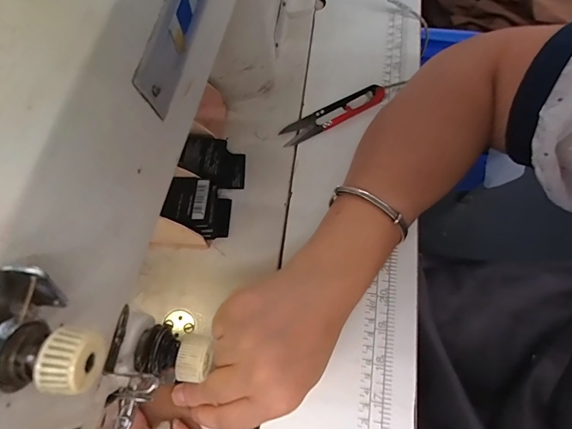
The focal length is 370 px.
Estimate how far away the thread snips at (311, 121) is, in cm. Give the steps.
Edge pixels: (284, 145), (385, 94)
Physical size ≈ 10.8 cm
Size in pixels = sqrt((385 - 284)^2 + (145 - 94)^2) = 113 px
Depth = focal length * physical size / size in pixels = 370 * 10.8 / 113 = 35.4 cm
